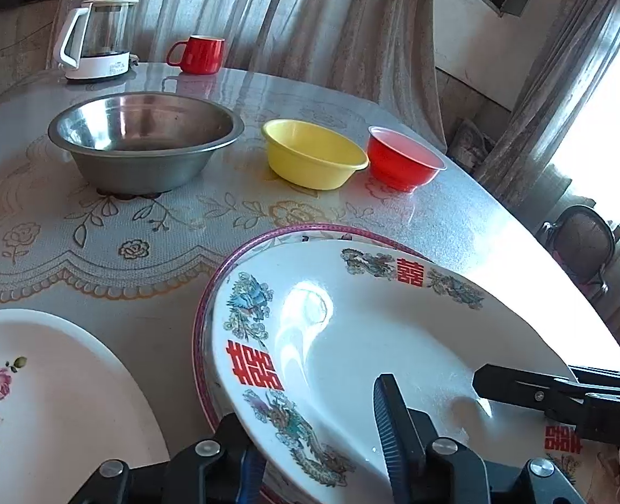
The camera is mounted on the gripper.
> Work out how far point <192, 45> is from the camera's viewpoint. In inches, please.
I'd say 22.6 inches.
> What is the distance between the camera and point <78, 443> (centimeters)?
The camera is 9.5 centimeters from point <78, 443>.
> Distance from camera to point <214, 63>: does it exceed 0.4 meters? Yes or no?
Yes
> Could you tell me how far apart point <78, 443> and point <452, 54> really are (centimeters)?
Estimated: 284.7 centimeters.
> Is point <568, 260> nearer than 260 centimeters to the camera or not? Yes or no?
Yes
